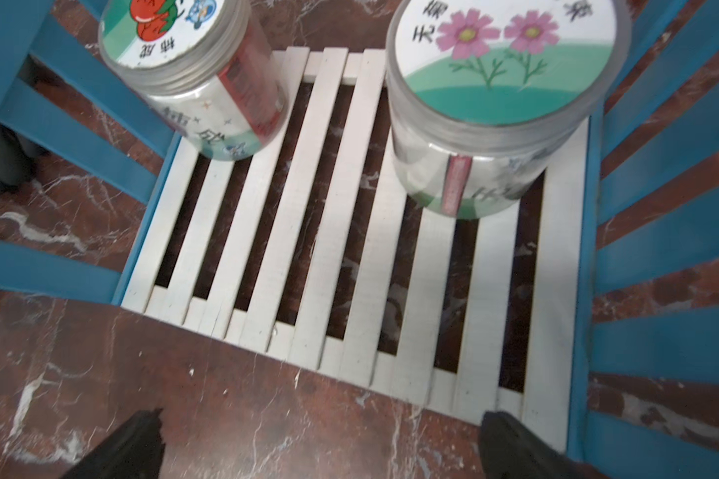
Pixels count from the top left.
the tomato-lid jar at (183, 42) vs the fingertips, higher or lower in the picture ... higher
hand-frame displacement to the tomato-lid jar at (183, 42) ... 6.9 centimetres left, 9.3 centimetres up, 12.4 centimetres forward
